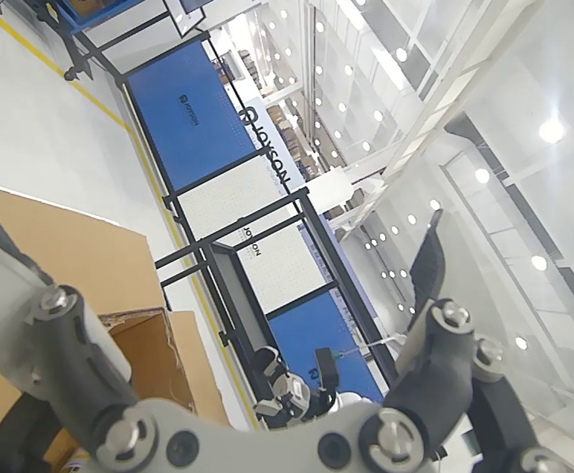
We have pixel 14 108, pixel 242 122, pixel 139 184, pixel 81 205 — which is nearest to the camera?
pixel 14 108

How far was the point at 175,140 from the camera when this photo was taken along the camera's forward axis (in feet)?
11.247

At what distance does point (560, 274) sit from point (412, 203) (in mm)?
2316

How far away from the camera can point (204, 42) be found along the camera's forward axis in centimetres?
352.2

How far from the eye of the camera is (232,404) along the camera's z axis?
285.5cm

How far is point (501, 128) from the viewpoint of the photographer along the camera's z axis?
514.6 centimetres

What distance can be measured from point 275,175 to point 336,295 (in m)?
1.225

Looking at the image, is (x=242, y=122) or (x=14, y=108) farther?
(x=242, y=122)

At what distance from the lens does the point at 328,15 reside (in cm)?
490.9

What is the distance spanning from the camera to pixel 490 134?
205.88 inches

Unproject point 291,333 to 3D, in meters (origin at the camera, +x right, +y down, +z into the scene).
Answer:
(0.037, 0.824, 3.162)

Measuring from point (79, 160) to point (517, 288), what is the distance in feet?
19.905

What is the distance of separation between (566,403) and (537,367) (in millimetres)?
698

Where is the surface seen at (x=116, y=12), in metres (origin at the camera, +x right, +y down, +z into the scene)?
(-1.499, -1.970, 2.805)

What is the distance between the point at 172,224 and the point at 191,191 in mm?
372

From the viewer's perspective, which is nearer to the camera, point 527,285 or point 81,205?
point 81,205

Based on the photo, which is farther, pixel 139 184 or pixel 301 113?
pixel 301 113

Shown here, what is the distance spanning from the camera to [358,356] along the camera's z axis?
3.084 metres

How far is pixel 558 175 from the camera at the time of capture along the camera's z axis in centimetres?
482.5

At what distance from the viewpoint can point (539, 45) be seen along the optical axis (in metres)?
4.497

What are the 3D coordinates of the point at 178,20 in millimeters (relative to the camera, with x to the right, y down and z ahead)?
(-906, -1803, 2726)

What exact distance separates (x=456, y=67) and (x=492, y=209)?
2212 millimetres

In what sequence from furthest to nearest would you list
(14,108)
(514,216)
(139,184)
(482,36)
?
(514,216), (482,36), (139,184), (14,108)
